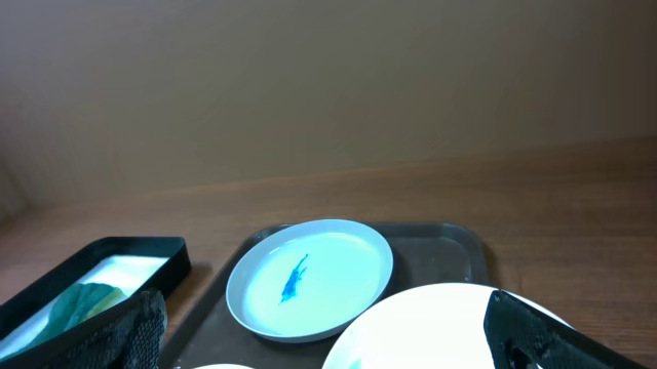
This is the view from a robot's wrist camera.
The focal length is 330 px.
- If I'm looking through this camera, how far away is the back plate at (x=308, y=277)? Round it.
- about 38cm
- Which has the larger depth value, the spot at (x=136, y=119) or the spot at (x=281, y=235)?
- the spot at (x=136, y=119)
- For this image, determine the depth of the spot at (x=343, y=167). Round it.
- about 65cm
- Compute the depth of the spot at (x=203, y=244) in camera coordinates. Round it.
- about 51cm
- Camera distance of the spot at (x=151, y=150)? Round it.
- about 73cm
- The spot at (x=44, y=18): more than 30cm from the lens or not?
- yes
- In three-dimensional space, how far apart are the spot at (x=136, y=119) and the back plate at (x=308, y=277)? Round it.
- about 55cm
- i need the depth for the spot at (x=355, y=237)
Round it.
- about 42cm
